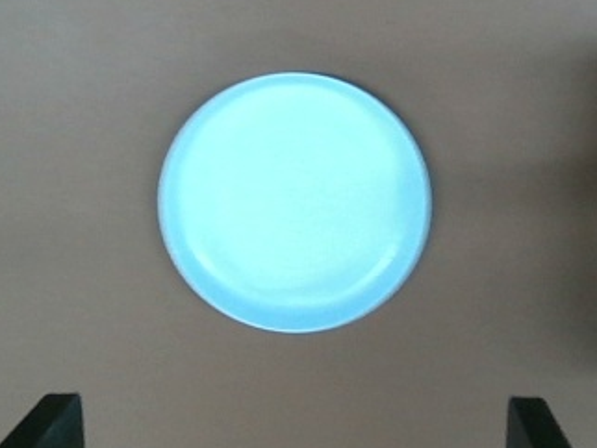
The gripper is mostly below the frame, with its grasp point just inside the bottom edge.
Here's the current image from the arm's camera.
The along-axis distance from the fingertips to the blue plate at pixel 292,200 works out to 35cm.
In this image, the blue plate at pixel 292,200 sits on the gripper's left.
